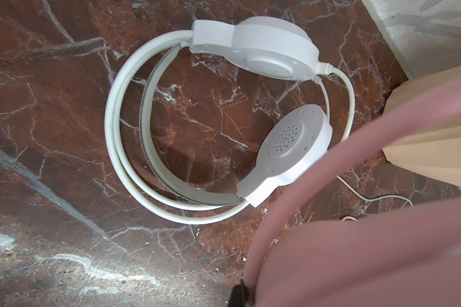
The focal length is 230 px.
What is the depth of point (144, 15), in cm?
22.4
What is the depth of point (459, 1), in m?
0.334
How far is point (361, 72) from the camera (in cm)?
38.3
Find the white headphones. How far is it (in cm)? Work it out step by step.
Location: (265, 45)
Edge pixels: (120, 179), (316, 47)
Size in pixels = √((316 - 120)² + (179 - 47)²) = 236 px
Physical size ≈ 21.1 cm
Depth = focal length × physical size / size in pixels = 230 × 21.1 / 236 = 20.6 cm
